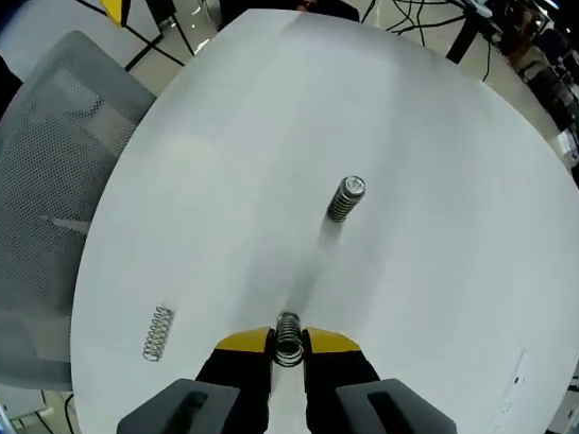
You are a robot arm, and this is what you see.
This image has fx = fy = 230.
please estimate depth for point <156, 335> 14.6 centimeters
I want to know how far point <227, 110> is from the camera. 20.5 centimeters
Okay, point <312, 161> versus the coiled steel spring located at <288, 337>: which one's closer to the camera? the coiled steel spring located at <288, 337>
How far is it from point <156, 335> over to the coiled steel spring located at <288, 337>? 12.4 centimeters
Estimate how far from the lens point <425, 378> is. 13.6 centimeters
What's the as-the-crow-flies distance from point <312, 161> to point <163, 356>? 21.4 centimeters
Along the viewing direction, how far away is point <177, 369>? 14.1 centimeters
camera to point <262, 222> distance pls 17.4 centimeters
